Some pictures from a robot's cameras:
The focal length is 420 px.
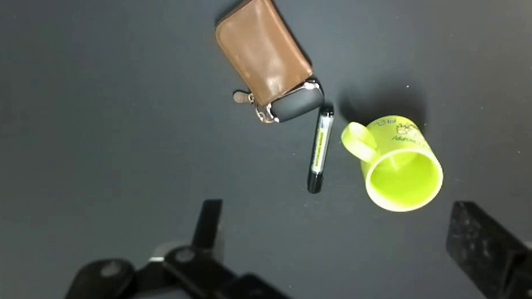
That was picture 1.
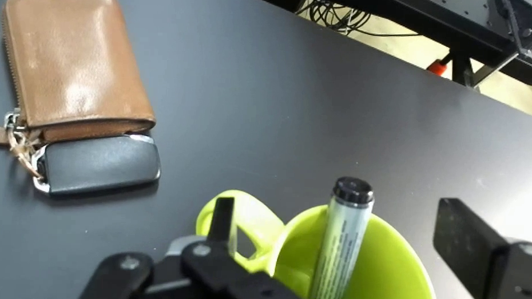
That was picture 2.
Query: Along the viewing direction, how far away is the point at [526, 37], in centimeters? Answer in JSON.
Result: {"estimate_cm": 45.4}
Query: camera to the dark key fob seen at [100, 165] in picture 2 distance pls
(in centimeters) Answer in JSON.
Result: {"estimate_cm": 25.2}
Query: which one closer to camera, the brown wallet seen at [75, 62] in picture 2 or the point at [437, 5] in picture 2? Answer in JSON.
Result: {"estimate": "brown wallet seen at [75, 62] in picture 2"}
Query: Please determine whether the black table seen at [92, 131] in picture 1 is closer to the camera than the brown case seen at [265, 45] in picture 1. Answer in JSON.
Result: {"estimate": false}
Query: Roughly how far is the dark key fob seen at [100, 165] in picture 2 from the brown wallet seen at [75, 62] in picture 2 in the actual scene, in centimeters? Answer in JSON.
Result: {"estimate_cm": 7.1}
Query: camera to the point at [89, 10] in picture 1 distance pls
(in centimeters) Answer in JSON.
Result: {"estimate_cm": 51.5}
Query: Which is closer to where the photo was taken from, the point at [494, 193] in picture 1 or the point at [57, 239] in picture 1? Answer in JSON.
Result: {"estimate": "point at [494, 193] in picture 1"}
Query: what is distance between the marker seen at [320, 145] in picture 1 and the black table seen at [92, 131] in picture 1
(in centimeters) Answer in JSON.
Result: {"estimate_cm": 32.1}
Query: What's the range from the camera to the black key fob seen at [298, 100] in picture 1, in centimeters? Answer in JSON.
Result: {"estimate_cm": 53.6}
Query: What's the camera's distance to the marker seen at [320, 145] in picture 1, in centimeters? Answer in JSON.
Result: {"estimate_cm": 56.2}
